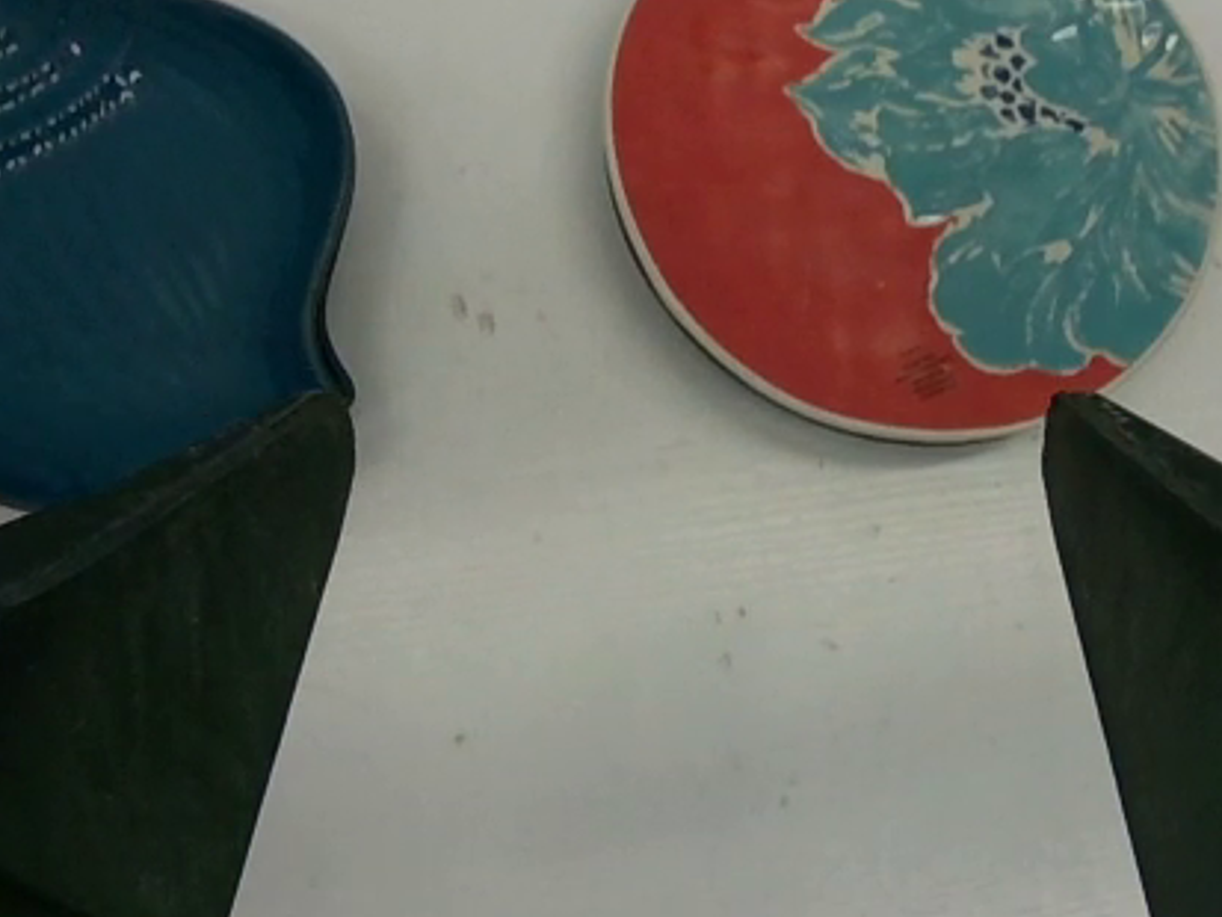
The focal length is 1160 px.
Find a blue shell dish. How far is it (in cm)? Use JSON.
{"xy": [51, 217], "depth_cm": 34.4}
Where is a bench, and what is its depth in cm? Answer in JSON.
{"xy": [495, 545], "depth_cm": 36.8}
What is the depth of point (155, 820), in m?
0.101
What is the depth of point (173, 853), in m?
0.104
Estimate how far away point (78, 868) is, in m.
0.089
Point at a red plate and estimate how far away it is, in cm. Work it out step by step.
Position in the image: (761, 158)
Edges: (608, 149), (1217, 149)
Size in pixels = 1217 - 608 = 609 px
True size ≈ 21.0 cm
Depth = focal length * true size / size in pixels = 1160 * 21.0 / 609 = 40.0 cm
